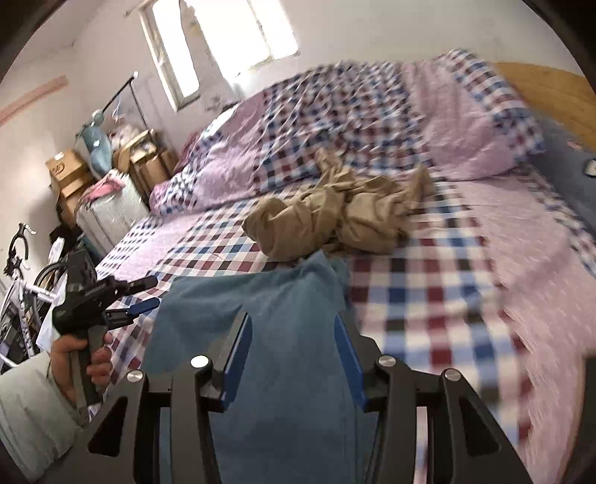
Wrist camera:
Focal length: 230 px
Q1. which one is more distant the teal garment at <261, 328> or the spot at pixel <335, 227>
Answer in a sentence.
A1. I'd go with the spot at pixel <335, 227>.

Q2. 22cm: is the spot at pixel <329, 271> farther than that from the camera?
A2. yes

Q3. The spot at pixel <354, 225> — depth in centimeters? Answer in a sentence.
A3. The camera is 29.1cm from the spot at pixel <354, 225>.

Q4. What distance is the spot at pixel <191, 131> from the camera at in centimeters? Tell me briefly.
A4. Close to 130.7cm.

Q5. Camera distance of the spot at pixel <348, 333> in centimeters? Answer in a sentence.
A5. It's about 9.7cm away.

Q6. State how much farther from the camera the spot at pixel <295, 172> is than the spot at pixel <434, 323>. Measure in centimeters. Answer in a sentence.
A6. I'd say 40.1cm.

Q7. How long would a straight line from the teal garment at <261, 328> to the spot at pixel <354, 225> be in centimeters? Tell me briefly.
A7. 17.3cm

